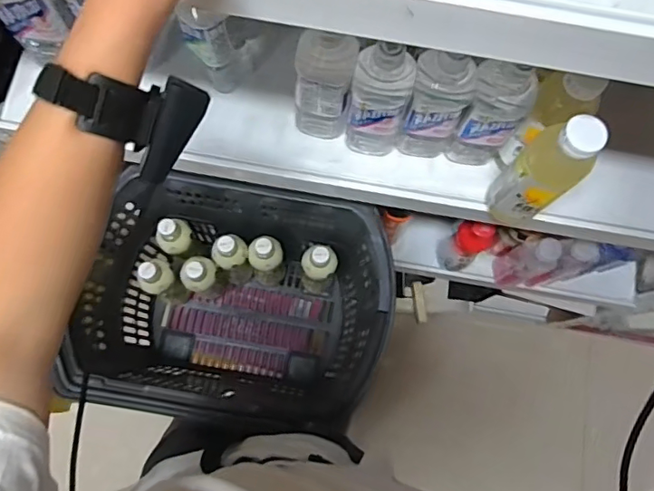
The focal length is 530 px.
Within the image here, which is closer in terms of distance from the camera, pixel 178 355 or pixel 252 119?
pixel 252 119

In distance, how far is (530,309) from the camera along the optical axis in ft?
5.767

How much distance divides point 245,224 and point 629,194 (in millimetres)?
612

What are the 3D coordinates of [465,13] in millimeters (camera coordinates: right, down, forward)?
(93, -156, 353)

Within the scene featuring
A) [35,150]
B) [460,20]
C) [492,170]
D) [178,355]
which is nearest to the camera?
[35,150]

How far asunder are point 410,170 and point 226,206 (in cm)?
37.6

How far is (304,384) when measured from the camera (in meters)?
1.088

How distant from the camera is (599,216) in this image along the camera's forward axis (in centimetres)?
68.2

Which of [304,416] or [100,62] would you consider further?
[304,416]

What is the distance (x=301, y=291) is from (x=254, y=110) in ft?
1.641

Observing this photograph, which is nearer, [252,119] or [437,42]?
[437,42]

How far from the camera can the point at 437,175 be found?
70.0cm

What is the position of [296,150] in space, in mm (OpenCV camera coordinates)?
(-41, -127, 706)

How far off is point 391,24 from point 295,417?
0.536m

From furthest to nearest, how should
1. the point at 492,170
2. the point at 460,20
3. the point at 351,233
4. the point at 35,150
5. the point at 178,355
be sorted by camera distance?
the point at 178,355 → the point at 351,233 → the point at 492,170 → the point at 460,20 → the point at 35,150

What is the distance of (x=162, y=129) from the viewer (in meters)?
0.353

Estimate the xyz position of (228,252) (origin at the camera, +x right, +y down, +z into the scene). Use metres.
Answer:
(-0.173, 0.012, 0.924)

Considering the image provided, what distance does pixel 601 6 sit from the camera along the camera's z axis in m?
0.340

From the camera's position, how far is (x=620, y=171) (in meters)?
0.669

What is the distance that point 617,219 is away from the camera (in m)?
0.679

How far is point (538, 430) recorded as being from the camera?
1.594 meters

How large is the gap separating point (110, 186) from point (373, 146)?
415mm

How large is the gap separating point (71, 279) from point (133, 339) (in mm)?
716
